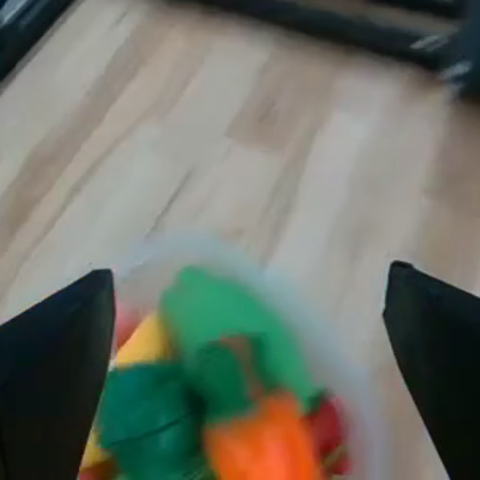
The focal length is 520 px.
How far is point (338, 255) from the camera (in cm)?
30.5
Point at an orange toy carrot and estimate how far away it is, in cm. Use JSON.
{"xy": [259, 442], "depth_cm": 18.3}
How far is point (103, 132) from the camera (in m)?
0.37
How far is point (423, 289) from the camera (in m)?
0.09
